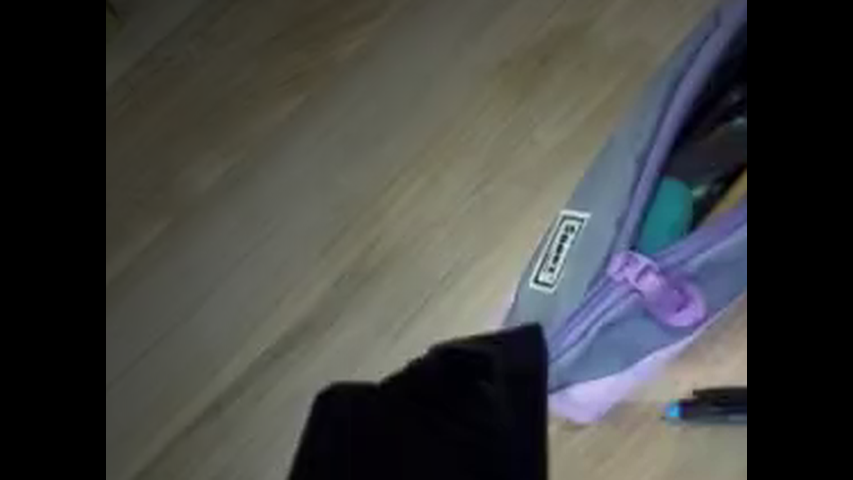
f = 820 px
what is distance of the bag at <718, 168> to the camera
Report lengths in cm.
The bag at <718, 168> sits about 37.6 centimeters away.
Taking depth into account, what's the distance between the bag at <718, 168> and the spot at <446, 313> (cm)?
About 15.4 centimeters, straight-line.
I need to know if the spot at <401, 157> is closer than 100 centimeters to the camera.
yes
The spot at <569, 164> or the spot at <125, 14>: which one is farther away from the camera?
That's the spot at <125, 14>.
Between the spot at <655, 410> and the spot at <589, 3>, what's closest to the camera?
Pretty sure it's the spot at <655, 410>.
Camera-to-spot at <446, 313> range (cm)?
The depth is 42.7 centimeters.
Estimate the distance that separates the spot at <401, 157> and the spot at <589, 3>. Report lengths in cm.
approx 13.4 centimeters
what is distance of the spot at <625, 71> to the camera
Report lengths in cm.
Roughly 43.9 centimeters from the viewpoint.
